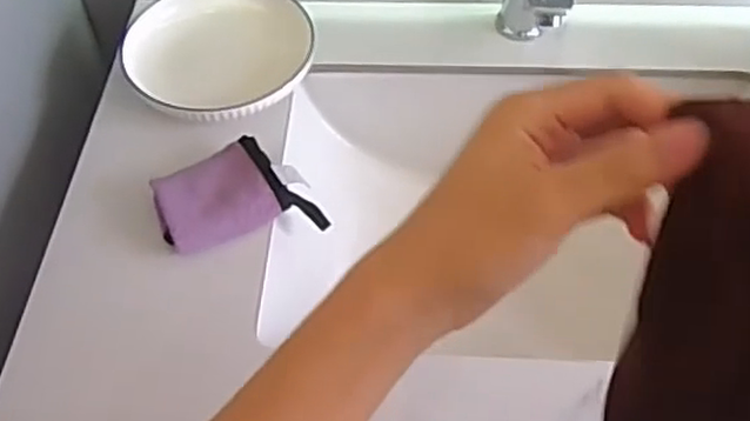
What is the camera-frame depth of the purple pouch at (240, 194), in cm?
62.9
